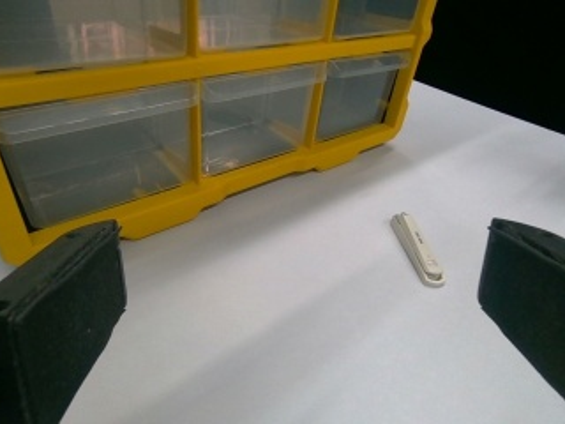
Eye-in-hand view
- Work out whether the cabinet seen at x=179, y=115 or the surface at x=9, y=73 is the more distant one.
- Comparing how far the cabinet seen at x=179, y=115 and the surface at x=9, y=73 are from the camera, the farther is the cabinet seen at x=179, y=115.
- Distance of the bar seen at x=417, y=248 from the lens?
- Measured from the camera, the bar seen at x=417, y=248 is 11.4 in away.
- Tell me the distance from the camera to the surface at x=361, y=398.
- Looking through the camera, the surface at x=361, y=398 is about 8.0 in away.
